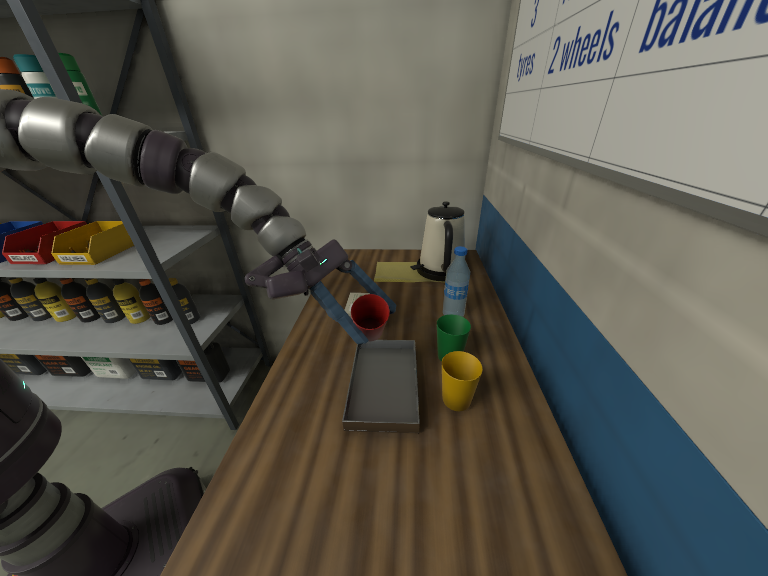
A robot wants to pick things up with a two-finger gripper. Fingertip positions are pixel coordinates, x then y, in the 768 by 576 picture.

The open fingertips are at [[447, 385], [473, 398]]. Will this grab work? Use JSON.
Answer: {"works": false, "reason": "finger_hits_object"}

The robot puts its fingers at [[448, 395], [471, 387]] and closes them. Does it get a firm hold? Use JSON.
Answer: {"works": false, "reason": "finger_hits_object"}

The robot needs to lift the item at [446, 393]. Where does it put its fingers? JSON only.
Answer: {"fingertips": [[437, 384], [482, 391]]}

